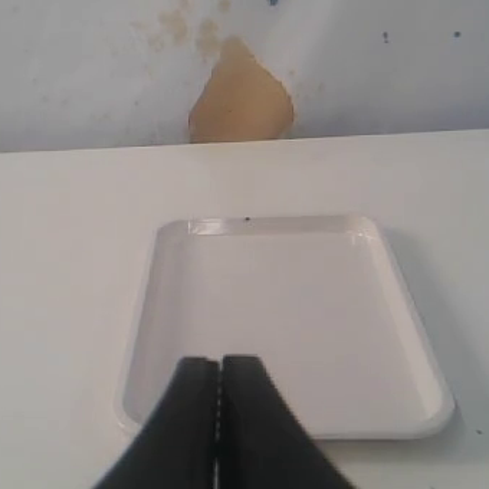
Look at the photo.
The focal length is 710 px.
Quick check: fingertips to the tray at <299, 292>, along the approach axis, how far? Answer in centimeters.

approx. 32.7 centimeters

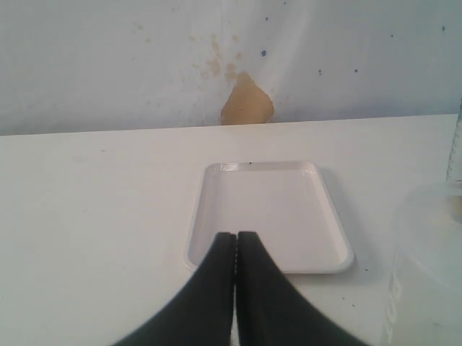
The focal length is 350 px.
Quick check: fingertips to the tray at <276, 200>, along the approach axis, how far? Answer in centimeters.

approx. 32.7 centimeters

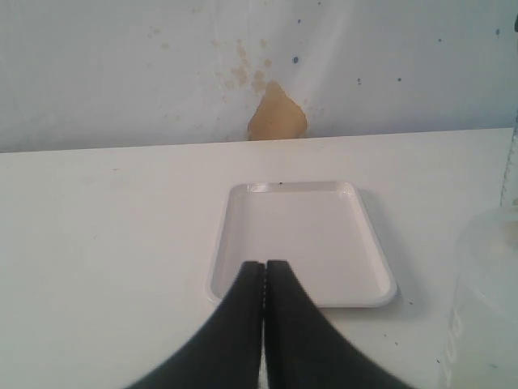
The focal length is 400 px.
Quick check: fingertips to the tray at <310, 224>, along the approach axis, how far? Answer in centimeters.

approx. 32.7 centimeters

